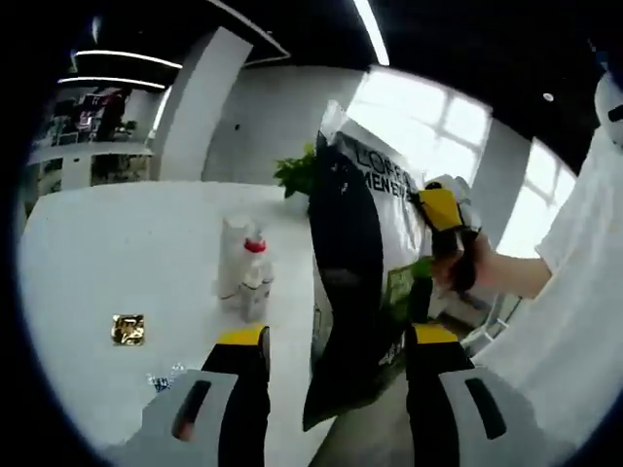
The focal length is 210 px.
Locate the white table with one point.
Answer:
[117, 253]

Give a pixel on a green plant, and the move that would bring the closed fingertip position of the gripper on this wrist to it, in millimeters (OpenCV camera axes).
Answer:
(297, 173), offset (-171, -386, 876)

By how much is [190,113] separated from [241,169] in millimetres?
1211

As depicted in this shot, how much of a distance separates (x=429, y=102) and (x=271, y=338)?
2.749 metres

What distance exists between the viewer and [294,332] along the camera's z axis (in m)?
0.356

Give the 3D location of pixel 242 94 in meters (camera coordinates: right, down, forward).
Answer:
(-1.455, -2.373, 2.526)

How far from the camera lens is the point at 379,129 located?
7.073ft

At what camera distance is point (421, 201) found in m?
0.127

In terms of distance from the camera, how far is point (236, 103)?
8.449 ft

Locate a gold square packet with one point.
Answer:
(128,328)

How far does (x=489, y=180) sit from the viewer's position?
1.809 m

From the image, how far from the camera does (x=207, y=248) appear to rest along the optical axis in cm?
48.1

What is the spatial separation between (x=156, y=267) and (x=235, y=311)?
0.216 meters

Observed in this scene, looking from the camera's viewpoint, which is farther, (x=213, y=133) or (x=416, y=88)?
(x=213, y=133)

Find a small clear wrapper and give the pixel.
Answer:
(161, 381)

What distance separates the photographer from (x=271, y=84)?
2390 millimetres

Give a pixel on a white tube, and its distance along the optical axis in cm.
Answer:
(232, 258), 29.8 cm

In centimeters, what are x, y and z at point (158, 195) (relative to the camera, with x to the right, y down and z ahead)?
(-74.0, -19.1, 63.0)

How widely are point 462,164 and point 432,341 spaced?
8.275 feet

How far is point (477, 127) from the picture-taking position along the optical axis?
1752 mm

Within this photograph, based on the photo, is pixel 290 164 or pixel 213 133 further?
pixel 213 133

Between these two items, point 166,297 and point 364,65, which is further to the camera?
point 364,65

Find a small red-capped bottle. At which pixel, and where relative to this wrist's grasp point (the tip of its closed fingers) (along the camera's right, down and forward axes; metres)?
(255, 278), offset (-0.116, 0.010, 0.179)
